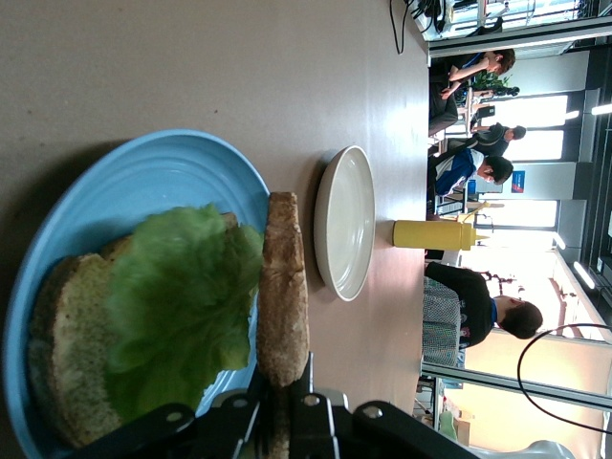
**Question:** Taking depth into account, what's the distance between pixel [395, 250] and pixel [380, 279]?
**Answer:** roughly 16.4 centimeters

**Question:** Not the pixel distance, the real one: how far is pixel [403, 404] from pixel [412, 149]?
**Answer:** roughly 78.1 centimeters

**Question:** what depth is pixel [45, 203] at
**Answer:** roughly 16.1 centimeters

**Question:** How far is pixel [412, 149] from me, looking through this camera?
**Answer:** roughly 108.4 centimeters

**Question:** From where this photo was taken, how far away is pixel [395, 250]?
**Answer:** roughly 90.2 centimeters

